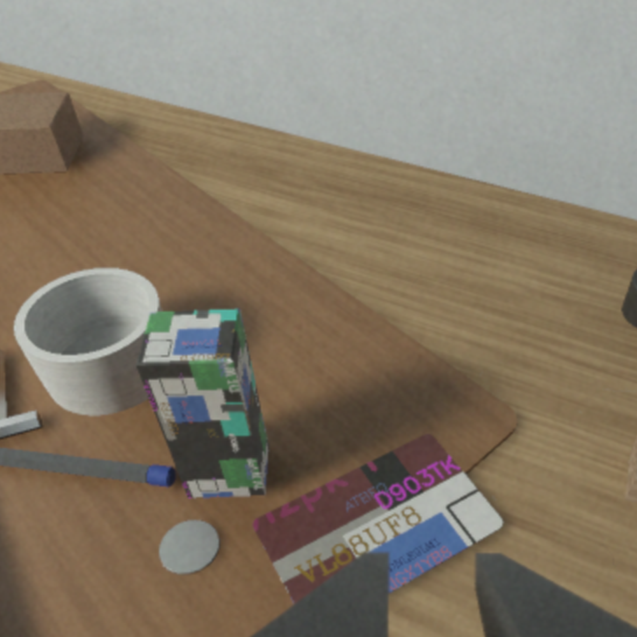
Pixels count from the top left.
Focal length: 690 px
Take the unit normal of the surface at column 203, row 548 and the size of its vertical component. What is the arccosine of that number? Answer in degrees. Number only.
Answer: 1
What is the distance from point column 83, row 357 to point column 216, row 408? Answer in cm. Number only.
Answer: 8.2
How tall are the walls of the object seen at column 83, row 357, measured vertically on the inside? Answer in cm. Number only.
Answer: 3.2
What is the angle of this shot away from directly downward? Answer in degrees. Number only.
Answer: 47
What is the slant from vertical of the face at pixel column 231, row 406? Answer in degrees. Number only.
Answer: 0
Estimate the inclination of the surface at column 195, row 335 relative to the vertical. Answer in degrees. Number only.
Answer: 90
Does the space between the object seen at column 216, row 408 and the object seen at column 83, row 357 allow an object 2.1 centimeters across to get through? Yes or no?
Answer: yes
